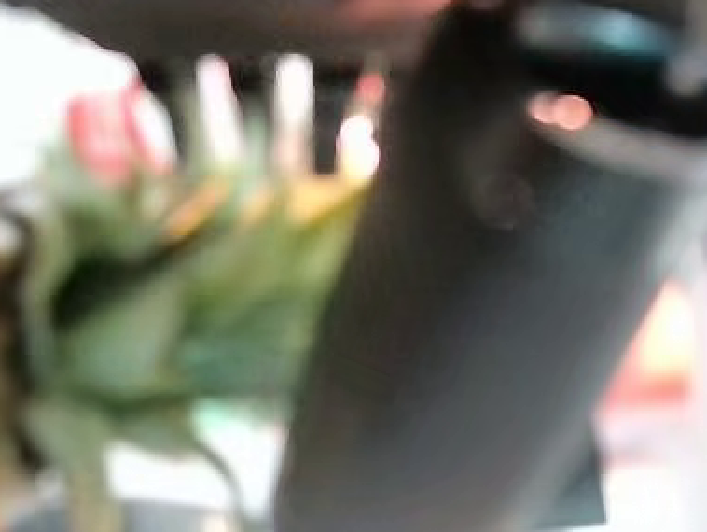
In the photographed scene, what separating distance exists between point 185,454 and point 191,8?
3.32 inches

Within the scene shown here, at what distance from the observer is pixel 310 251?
0.378ft

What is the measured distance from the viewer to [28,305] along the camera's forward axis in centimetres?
10.7

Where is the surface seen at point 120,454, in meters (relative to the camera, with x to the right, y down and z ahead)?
(-0.047, 0.038, 0.113)

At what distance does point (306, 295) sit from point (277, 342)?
0.037 ft

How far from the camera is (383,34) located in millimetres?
61

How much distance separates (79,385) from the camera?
110 mm

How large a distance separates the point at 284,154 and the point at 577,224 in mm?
77

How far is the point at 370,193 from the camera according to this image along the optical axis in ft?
0.214

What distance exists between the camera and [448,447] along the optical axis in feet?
0.206

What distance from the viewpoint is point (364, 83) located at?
0.345ft

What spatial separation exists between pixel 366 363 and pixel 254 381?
5.4 centimetres

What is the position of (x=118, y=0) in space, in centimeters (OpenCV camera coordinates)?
(-2.6, -2.9, 5.8)

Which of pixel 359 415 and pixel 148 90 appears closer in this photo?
pixel 359 415

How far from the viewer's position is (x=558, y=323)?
5.5 centimetres

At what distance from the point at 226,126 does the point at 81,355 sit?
0.055 m

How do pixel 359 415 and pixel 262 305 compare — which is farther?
pixel 262 305

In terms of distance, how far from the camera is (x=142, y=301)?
0.111 meters

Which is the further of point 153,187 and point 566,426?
point 153,187

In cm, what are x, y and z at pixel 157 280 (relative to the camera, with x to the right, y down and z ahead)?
(-4.0, 0.3, 11.1)

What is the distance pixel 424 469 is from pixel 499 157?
3.5 centimetres
